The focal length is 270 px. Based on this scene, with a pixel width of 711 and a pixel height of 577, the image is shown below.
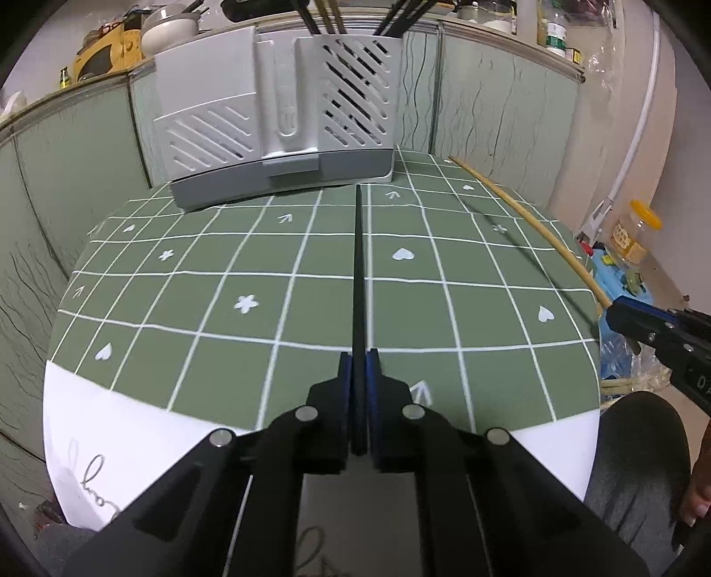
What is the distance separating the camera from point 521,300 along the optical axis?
0.163 m

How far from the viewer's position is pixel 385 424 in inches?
2.81

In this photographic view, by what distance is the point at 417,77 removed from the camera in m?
0.493

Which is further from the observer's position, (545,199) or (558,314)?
(545,199)

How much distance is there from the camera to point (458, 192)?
281 mm

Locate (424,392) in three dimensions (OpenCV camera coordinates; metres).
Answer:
(0.032, 0.046, 0.121)

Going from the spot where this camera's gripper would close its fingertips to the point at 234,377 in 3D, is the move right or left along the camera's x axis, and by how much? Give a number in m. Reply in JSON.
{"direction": "left", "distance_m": 0.060}

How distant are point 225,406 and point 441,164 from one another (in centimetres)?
38.9

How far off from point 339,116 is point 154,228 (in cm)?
21.8

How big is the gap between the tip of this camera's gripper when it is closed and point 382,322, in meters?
0.031

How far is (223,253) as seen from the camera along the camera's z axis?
189 mm

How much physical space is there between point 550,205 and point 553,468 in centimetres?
89.2

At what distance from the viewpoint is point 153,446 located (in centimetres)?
8.9

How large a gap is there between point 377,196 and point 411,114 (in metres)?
0.490

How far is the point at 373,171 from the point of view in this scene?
26.8 cm

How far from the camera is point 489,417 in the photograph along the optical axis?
0.110 m

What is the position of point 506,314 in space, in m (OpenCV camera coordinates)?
(0.095, 0.012, 0.154)

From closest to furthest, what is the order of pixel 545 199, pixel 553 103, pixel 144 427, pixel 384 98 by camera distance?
pixel 144 427 < pixel 384 98 < pixel 553 103 < pixel 545 199

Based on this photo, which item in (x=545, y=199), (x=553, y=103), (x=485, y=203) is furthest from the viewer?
(x=545, y=199)

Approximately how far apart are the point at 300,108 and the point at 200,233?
146mm

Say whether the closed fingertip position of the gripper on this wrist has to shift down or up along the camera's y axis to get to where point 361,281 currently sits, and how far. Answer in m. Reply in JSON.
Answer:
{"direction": "up", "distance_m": 0.043}

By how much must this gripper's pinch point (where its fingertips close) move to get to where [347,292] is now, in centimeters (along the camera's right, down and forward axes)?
(-0.5, -3.6, 3.3)

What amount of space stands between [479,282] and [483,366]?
0.216ft

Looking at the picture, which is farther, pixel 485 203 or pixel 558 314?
pixel 485 203

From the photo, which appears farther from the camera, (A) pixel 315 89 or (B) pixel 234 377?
(A) pixel 315 89

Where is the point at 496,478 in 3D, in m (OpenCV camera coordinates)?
(0.033, 0.044, 0.048)

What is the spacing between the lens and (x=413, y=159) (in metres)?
0.353
